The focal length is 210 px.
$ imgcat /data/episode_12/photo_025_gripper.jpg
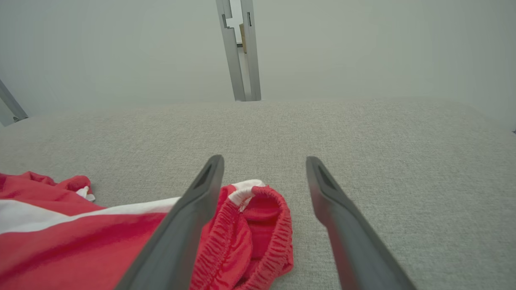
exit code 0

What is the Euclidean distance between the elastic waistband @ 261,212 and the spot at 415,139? about 23.4 centimeters
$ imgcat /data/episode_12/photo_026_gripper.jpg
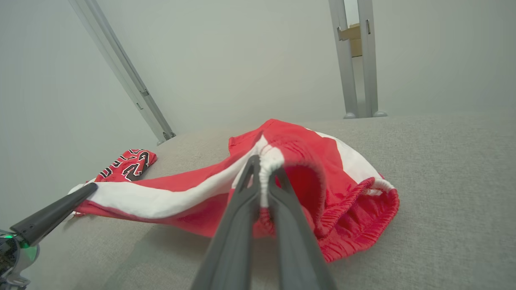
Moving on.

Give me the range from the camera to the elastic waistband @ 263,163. about 9.2 centimeters
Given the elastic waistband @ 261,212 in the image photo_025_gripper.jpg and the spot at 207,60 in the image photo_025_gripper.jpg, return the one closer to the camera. the elastic waistband @ 261,212 in the image photo_025_gripper.jpg
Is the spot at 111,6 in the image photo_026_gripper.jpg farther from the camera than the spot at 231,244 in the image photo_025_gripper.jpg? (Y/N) Y
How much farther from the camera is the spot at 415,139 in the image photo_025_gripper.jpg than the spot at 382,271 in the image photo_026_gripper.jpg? 9.9 centimeters
